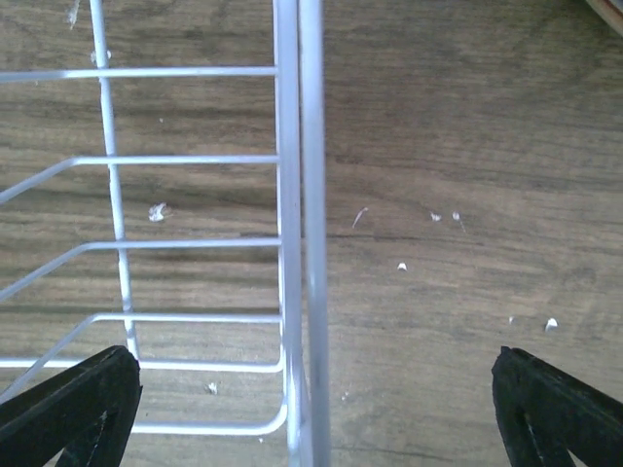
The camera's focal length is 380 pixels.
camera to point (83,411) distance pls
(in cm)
7.3

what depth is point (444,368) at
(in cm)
17.1

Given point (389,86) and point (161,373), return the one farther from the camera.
point (161,373)

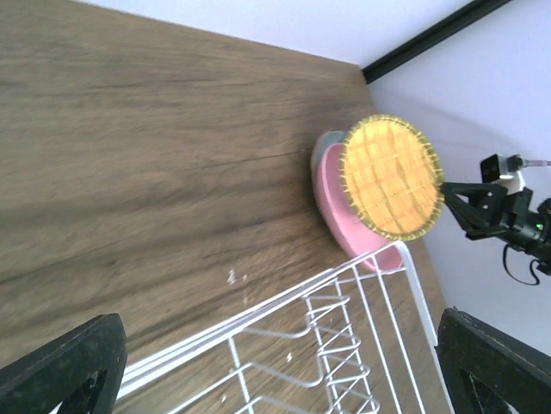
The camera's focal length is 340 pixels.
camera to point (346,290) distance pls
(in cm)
47.1

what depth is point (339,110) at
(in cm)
60.1

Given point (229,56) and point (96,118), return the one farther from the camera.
point (229,56)

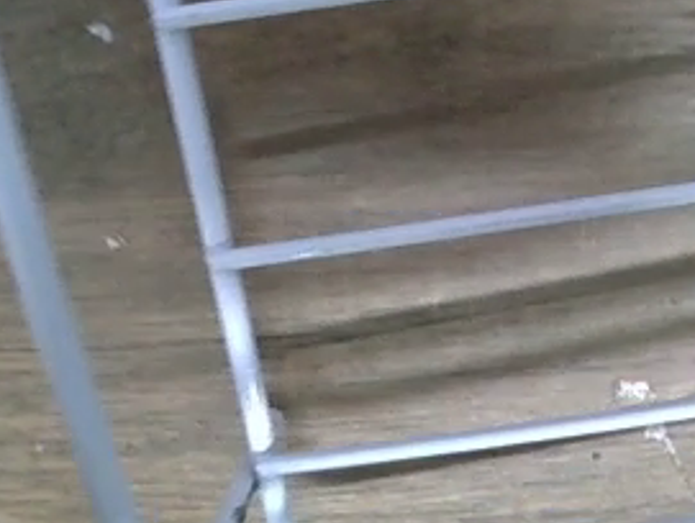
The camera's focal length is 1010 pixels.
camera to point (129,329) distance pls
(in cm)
14.9

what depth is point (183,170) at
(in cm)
14.0

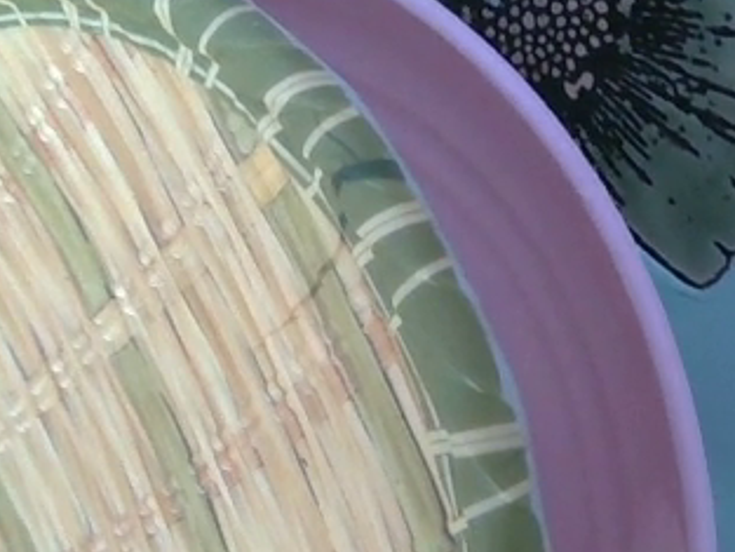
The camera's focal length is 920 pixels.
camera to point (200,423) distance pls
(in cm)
16.0

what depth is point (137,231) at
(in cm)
16.5

